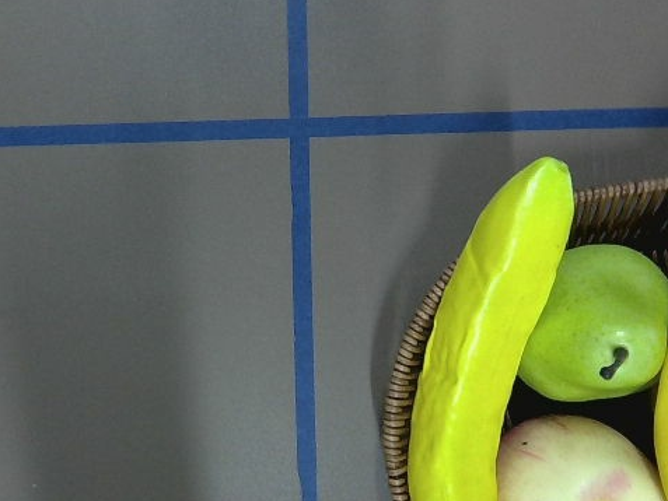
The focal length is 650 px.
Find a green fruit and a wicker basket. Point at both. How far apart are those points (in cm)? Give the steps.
Green fruit: pixel (597, 344), depth ≈ 25.7 cm
Wicker basket: pixel (663, 216), depth ≈ 30.9 cm
Gap in the image plane ≈ 8.1 cm
Depth gap = 30.9 − 25.7 = 5.2 cm
Distance = √(gap in the image plane² + depth gap²) = √(8.1² + 5.2²) = 9.6 cm
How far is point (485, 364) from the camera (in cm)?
25.8
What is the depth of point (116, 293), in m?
0.340
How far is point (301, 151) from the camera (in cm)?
33.6
